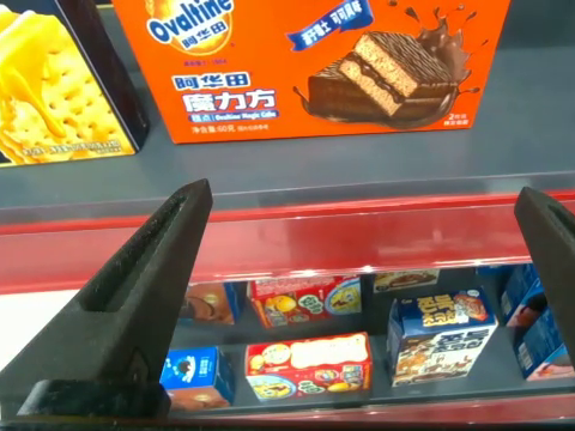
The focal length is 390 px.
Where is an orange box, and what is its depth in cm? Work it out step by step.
Position in the image: (288, 67)
Opposite edges: (144, 71), (488, 71)
Apparent span = 488 - 144 = 344 px
Real span ~ 17.4 cm
Distance = focal length * real span / apparent span = 390 * 17.4 / 344 = 19.7 cm
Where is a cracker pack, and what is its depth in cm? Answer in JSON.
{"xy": [42, 99], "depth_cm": 19.6}
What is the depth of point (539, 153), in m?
0.224
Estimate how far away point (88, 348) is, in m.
0.071
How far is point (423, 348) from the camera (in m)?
0.439
